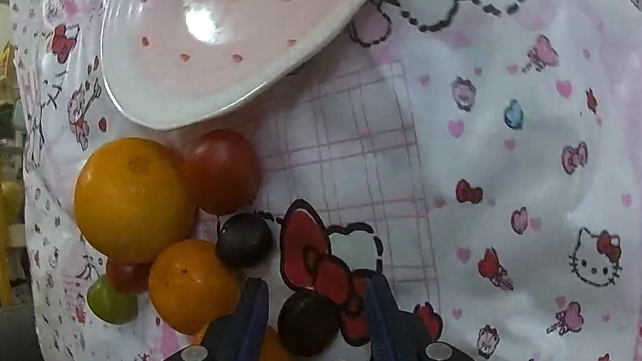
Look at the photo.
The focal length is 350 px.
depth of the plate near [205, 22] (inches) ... 6
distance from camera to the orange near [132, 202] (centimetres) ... 14
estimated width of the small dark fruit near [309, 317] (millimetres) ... 22
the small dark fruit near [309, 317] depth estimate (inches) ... 5
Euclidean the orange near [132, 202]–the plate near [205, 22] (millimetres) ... 102
